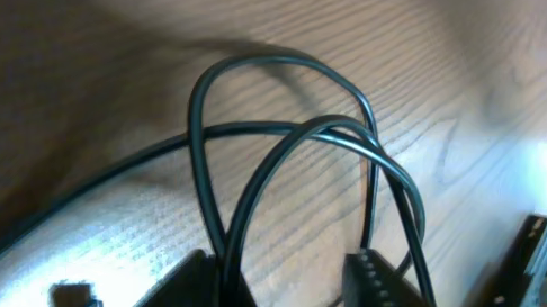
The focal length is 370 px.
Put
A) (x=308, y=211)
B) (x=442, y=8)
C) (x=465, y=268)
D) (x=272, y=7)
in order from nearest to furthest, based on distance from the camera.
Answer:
(x=272, y=7) < (x=308, y=211) < (x=442, y=8) < (x=465, y=268)

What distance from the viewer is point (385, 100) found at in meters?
0.21

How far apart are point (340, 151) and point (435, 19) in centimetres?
12.5

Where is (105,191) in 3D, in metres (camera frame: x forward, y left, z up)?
(0.115, 0.052, -0.012)

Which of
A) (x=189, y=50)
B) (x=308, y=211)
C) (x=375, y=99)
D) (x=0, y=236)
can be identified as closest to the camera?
(x=0, y=236)

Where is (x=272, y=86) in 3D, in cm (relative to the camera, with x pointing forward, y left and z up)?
(15.3, 0.0, 2.8)

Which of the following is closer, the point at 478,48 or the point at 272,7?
the point at 272,7

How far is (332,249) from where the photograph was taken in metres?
0.19

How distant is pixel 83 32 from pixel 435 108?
0.724 ft

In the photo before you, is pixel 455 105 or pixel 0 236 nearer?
pixel 0 236

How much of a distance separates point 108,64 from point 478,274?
14.52 inches

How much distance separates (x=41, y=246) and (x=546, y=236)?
51.7 cm

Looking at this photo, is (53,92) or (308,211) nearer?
(53,92)

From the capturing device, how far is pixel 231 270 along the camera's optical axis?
86 mm

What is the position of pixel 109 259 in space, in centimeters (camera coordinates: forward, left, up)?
(11.8, 5.2, -3.3)

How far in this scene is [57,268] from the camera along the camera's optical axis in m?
0.11

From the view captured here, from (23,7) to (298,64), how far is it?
0.331ft

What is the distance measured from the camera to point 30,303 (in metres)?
0.10

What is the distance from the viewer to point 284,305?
0.17 metres

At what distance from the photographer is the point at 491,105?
0.32 meters

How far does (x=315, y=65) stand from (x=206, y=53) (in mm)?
56

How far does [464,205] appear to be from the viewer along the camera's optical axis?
302 millimetres

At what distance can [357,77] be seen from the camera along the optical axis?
190 millimetres
